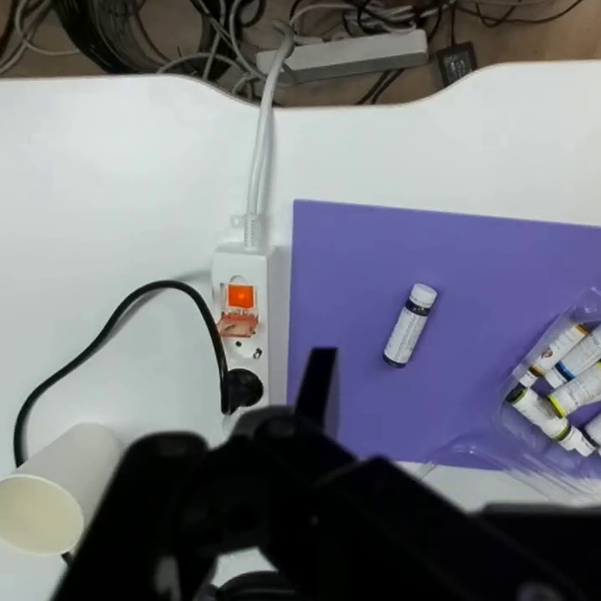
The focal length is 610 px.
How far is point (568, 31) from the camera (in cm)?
114.8
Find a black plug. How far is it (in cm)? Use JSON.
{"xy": [243, 388], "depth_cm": 53.8}
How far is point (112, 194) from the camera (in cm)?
53.7
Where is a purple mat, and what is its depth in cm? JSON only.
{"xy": [471, 250], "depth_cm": 54.2}
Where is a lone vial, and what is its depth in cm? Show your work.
Pixel: (409, 326)
Endpoints: (392, 364), (427, 285)
Span in pixels = √((427 − 392)² + (364 − 285)²) = 86 px
Physical span ≈ 7.9 cm
Distance = focal length × physical span / span in pixels = 610 × 7.9 / 86 = 56.0 cm
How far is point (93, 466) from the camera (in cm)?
56.0
